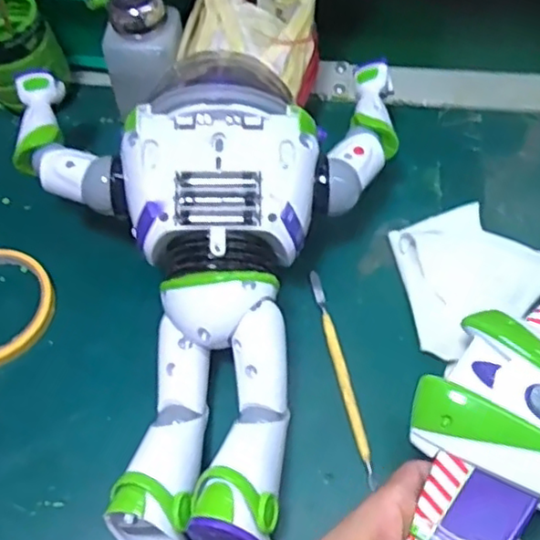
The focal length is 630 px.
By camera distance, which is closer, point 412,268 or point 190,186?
point 190,186

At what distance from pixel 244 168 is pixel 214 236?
4.6 centimetres

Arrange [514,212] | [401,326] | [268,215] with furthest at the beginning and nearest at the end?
[514,212] → [401,326] → [268,215]

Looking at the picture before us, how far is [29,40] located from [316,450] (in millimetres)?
349

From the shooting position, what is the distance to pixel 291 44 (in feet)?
1.41

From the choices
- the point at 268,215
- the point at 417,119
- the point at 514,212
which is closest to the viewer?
the point at 268,215

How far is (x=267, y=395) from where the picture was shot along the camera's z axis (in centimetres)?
35.9

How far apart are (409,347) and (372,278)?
5.6cm

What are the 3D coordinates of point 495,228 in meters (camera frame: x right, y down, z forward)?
(0.162, -0.030, 0.453)

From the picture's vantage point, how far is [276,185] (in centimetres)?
37.1

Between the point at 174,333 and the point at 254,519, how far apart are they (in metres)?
0.12

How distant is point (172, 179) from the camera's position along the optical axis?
1.210 ft

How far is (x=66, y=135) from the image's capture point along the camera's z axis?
0.51 metres

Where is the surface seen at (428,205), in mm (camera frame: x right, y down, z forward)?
(117, -47, 467)

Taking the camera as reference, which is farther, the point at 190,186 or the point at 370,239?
the point at 370,239

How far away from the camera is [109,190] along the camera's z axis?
1.275 feet

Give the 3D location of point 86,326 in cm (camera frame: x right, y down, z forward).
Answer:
(-12.5, 3.8, 42.4)

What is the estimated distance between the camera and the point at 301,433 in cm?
38.0

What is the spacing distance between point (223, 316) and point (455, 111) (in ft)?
0.93

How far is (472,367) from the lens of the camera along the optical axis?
34.3 cm

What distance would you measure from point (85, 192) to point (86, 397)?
0.13 m

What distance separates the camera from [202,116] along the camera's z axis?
14.80 inches

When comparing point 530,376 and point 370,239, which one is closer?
point 530,376
